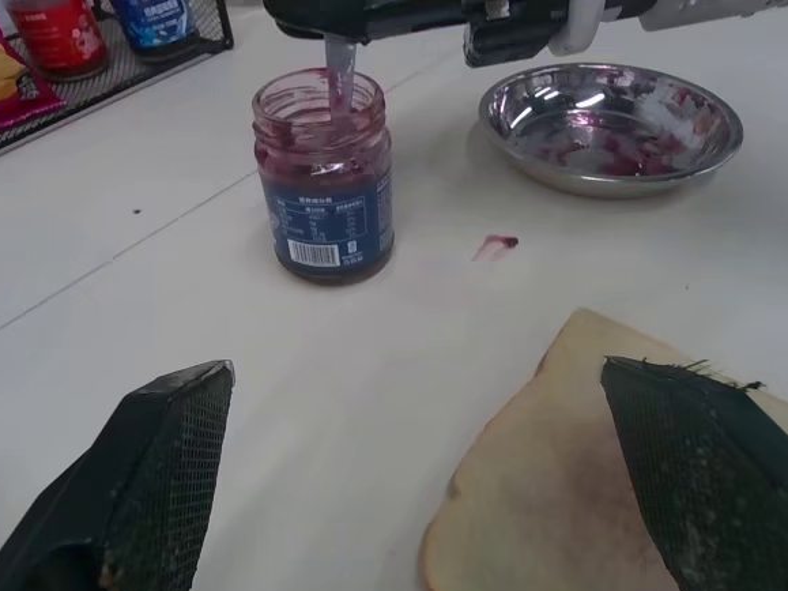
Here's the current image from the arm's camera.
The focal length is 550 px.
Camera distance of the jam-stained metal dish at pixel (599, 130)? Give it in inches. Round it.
Depth: 13 in.
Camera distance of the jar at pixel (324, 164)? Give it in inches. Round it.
Depth: 8 in.
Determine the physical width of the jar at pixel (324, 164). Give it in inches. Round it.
Just about 2 in.
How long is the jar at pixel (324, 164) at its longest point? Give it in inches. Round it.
It's about 4 in long.
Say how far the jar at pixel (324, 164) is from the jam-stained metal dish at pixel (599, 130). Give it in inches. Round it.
roughly 8 in
